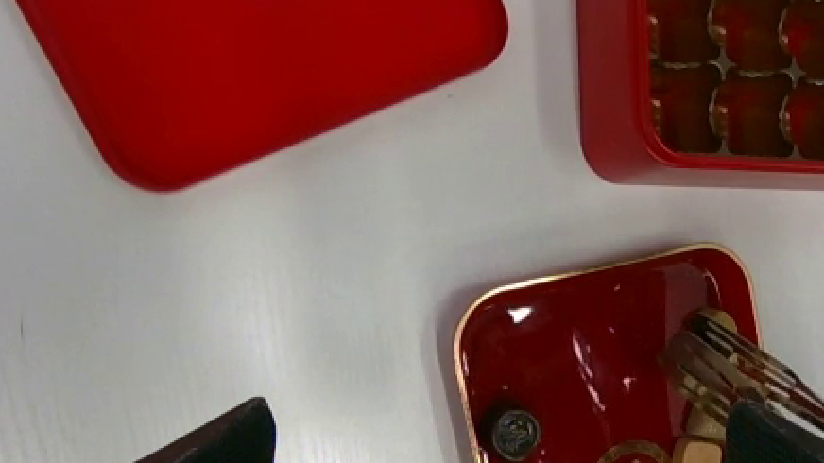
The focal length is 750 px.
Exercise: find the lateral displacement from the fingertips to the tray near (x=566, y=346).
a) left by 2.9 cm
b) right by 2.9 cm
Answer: b) right by 2.9 cm
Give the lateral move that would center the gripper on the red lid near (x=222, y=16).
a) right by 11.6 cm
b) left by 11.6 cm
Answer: b) left by 11.6 cm
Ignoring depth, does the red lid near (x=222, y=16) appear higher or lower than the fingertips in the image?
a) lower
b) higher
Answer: b) higher
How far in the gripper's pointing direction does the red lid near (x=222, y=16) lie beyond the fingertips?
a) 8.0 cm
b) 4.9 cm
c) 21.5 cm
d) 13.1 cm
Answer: c) 21.5 cm
